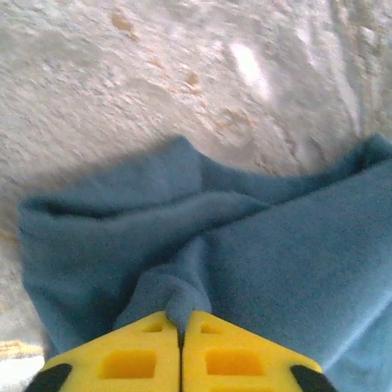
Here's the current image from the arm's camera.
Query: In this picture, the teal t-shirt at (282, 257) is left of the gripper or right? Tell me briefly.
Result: Right.
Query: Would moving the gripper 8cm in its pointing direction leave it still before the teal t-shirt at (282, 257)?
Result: No
